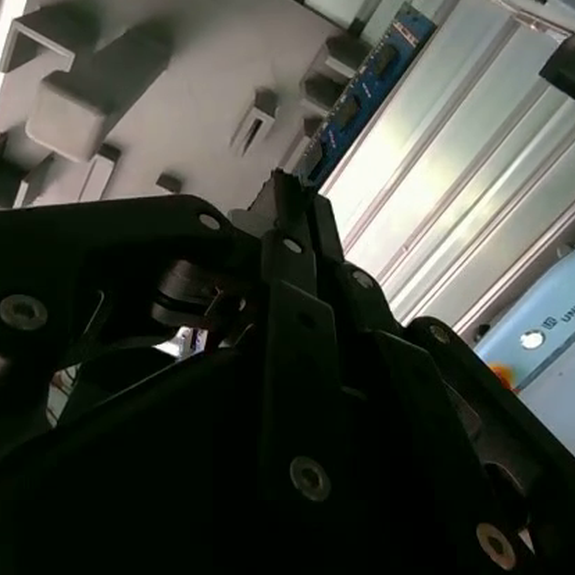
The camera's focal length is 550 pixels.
1. How long is the blue-green board at pixel 368,82 in reality, in inches?
2.2in
2. The blue-green board at pixel 368,82: how wide, in inches?
0.4in
3. What distance separates the blue-green board at pixel 368,82 from the camera, in inches?
6.2in
